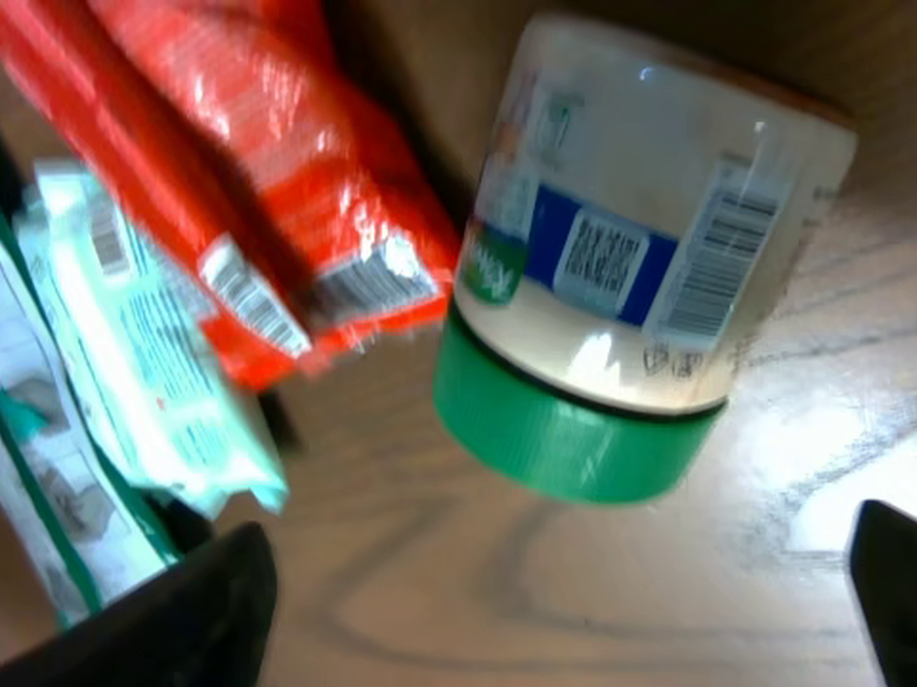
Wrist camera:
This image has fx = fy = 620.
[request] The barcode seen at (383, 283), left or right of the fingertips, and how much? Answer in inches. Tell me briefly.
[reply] Looks like 1.8 inches to the left.
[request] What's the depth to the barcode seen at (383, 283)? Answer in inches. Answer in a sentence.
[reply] I'd say 6.5 inches.
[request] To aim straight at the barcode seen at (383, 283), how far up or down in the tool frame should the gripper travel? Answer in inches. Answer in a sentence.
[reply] Move 0.6 inches up.
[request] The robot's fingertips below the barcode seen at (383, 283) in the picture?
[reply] Yes.
